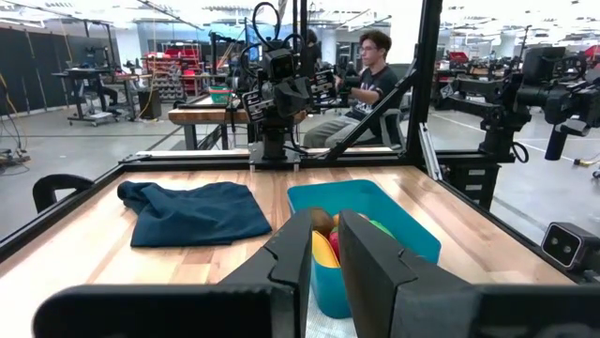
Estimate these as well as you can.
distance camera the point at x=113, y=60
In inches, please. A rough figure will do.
About 197 inches from the camera.
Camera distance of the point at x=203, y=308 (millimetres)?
It's about 35 millimetres away.
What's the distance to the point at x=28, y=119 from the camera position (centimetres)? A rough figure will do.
Around 476 centimetres.
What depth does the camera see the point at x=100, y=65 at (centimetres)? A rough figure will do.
Maybe 502 centimetres.
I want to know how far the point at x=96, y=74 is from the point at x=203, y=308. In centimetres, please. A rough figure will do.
Straight line: 611 centimetres.
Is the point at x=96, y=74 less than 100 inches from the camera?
no
